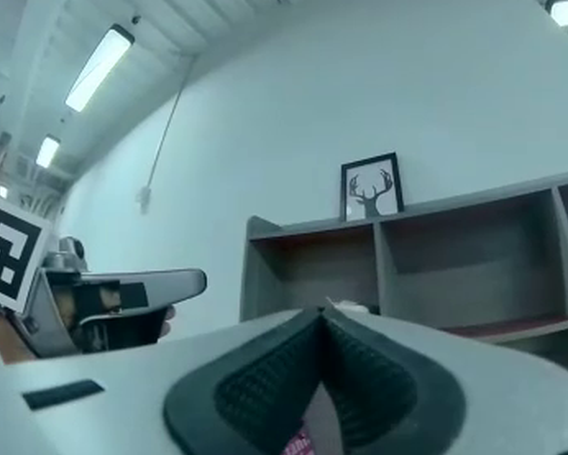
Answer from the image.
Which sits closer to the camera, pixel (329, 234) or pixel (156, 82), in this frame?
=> pixel (329, 234)
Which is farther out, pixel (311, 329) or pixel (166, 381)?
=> pixel (311, 329)
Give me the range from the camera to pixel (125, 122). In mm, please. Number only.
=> 2267
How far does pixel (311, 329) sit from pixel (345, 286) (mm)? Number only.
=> 483
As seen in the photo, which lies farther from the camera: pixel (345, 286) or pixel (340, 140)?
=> pixel (340, 140)
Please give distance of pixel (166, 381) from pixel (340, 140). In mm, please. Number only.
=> 711
